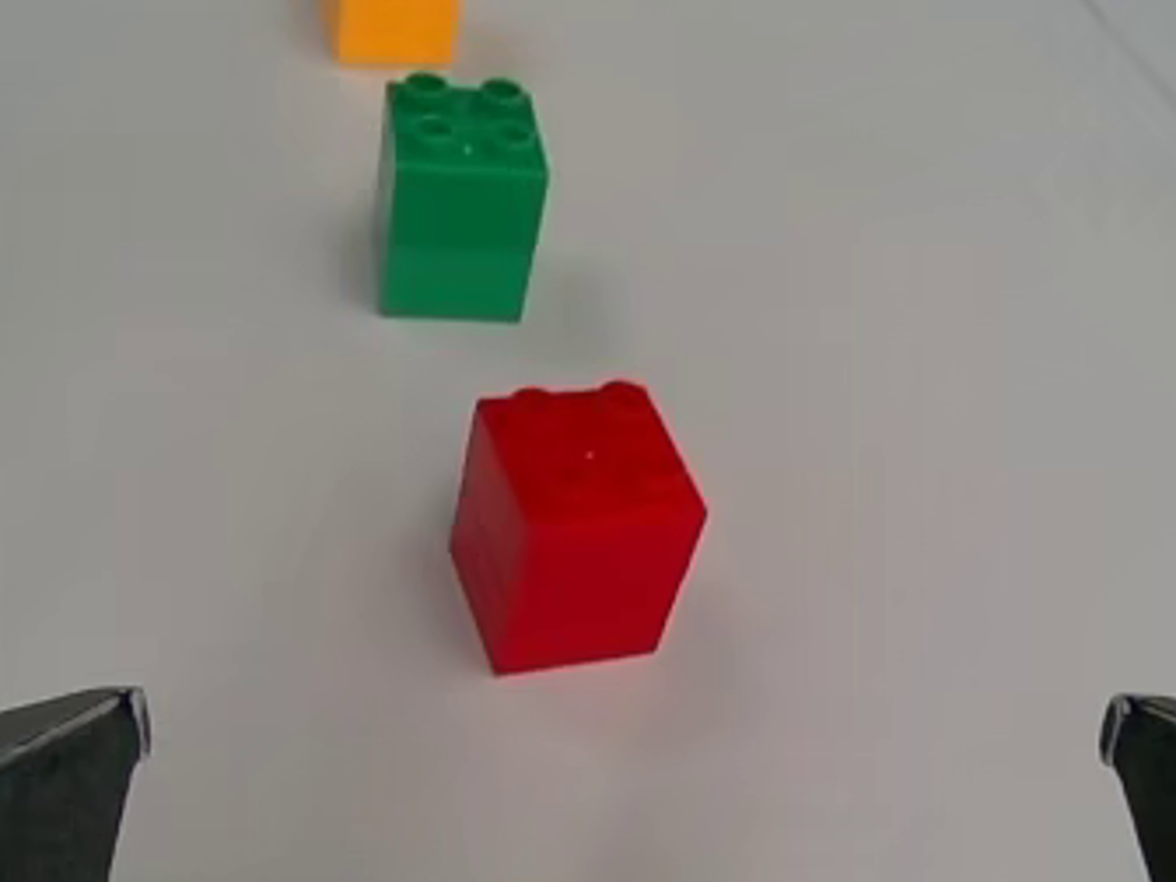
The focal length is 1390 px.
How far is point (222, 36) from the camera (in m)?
0.348
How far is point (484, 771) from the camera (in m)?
0.226
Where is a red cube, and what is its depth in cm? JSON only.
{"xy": [575, 512], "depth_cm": 21.5}
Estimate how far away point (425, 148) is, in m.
0.269
